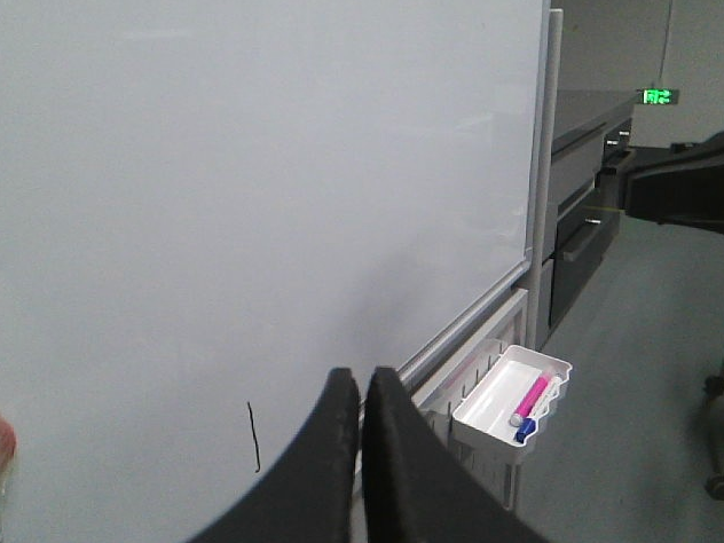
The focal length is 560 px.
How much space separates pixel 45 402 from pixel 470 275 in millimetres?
448

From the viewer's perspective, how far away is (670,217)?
28.3cm

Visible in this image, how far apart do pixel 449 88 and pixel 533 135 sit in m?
0.244

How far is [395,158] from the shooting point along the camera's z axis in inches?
16.82

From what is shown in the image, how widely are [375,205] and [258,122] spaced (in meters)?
0.137

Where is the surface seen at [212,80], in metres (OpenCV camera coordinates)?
(-0.072, -0.092, 0.270)

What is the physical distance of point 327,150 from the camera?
354mm

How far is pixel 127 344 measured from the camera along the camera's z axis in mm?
257

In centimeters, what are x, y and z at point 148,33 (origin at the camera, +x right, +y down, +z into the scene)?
(-9.1, -10.1, 23.9)

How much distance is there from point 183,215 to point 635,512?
1.574 metres

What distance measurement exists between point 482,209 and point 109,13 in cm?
43.9

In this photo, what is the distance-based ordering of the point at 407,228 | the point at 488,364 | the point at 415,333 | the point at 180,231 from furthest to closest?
the point at 488,364
the point at 415,333
the point at 407,228
the point at 180,231

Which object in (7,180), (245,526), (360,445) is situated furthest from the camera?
(7,180)

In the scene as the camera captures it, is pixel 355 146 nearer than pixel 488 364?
Yes

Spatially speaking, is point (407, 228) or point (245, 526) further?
point (407, 228)

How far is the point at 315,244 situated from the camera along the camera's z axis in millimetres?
361

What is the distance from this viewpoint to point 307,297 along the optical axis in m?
0.364

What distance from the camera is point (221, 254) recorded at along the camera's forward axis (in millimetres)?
294

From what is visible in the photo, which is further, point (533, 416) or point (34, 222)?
point (533, 416)

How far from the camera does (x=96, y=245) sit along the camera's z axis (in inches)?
9.28

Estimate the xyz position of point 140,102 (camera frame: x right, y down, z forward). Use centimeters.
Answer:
(-9.5, -7.2, 24.0)

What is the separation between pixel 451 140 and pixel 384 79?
0.416 ft

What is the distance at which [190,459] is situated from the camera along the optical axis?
0.304m
